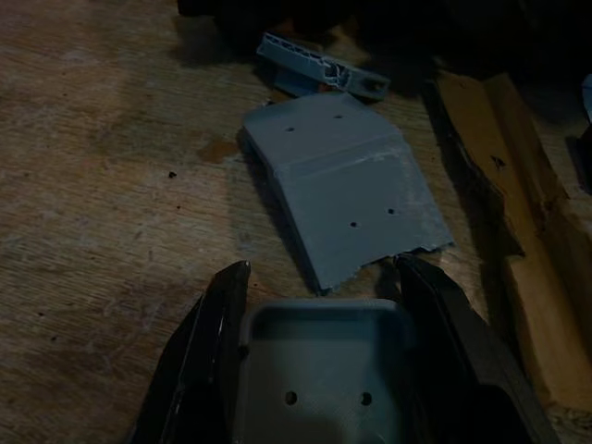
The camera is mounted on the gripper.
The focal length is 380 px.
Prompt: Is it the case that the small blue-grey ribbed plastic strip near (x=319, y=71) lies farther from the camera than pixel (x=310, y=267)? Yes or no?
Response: Yes.

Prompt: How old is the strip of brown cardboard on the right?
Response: I can't tell the cardboard's age from a photo.

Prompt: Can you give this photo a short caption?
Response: Broken grey plastic pieces on a wooden surface

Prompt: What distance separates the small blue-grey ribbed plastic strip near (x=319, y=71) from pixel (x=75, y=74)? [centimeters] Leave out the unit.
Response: 11.0

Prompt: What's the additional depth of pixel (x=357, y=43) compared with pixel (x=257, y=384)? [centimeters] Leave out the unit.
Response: 9.3

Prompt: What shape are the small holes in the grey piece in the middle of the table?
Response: The holes are small and round.

